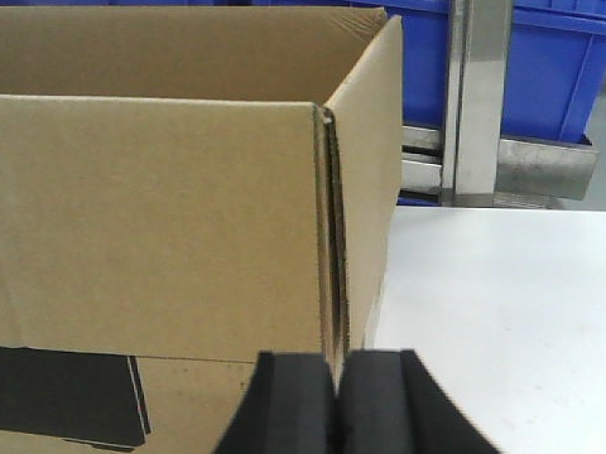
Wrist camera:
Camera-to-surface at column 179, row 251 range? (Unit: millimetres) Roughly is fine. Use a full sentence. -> From the viewpoint of this photo, the surface at column 179, row 251 is 301 mm away.
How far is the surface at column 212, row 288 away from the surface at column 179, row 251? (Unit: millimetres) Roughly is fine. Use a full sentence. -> The Euclidean distance from the surface at column 212, row 288 to the surface at column 179, row 251 measures 24 mm.
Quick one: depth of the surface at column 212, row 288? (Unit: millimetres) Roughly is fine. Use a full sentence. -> The depth of the surface at column 212, row 288 is 308 mm.
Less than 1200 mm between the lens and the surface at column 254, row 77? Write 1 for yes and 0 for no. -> 1
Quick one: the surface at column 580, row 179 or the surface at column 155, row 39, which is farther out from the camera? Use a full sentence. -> Of the pair the surface at column 155, row 39 and the surface at column 580, row 179, the one farther out is the surface at column 580, row 179.
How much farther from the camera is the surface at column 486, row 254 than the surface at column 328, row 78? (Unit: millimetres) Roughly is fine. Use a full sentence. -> In this image, the surface at column 486, row 254 is behind the surface at column 328, row 78 by roughly 136 mm.
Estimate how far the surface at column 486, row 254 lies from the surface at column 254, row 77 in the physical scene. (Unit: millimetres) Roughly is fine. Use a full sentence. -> The vector from the surface at column 254, row 77 to the surface at column 486, row 254 has a length of 310 mm.
